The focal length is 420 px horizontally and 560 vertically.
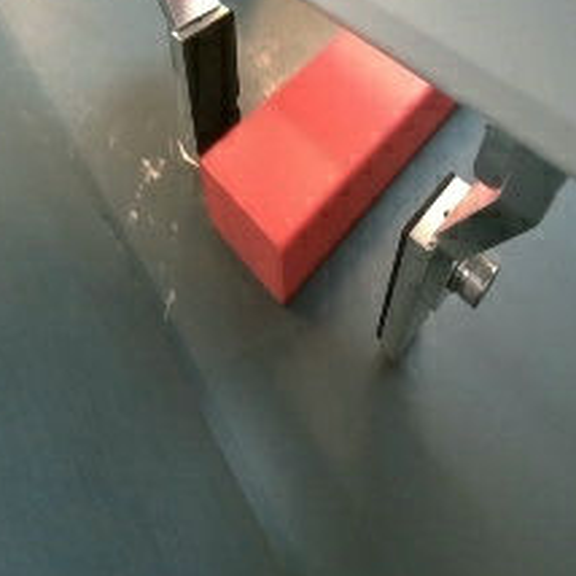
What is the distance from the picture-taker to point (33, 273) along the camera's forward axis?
4.47 inches

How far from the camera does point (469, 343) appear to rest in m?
0.138

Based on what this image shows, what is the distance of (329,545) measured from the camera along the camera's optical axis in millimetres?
115

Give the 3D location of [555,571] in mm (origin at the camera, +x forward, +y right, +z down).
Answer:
(111, 71, 57)

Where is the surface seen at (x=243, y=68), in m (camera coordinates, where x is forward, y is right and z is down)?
(0.195, -0.021, -0.076)

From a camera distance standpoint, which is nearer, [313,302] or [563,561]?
[563,561]

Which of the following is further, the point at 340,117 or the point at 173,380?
the point at 340,117

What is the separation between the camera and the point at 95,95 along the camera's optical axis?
19.1 centimetres

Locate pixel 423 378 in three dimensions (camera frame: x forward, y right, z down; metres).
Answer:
(0.133, 0.043, 0.022)

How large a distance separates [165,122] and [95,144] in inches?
1.20

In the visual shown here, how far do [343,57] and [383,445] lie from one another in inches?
4.08

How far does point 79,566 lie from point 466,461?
103mm

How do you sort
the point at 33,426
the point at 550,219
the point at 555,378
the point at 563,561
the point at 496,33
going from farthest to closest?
the point at 550,219
the point at 555,378
the point at 563,561
the point at 33,426
the point at 496,33

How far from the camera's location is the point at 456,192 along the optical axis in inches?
4.52

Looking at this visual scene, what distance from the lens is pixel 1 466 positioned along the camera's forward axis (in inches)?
3.10

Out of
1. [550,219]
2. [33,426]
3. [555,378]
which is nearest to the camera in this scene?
[33,426]

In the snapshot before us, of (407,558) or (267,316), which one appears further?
(267,316)

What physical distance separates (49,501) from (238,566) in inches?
1.68

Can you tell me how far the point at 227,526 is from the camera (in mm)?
102

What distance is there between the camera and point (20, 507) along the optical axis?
3.01 inches

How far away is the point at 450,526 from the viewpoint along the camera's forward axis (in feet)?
0.380

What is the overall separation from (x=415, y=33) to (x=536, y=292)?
102 mm

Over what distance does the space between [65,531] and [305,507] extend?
0.064m
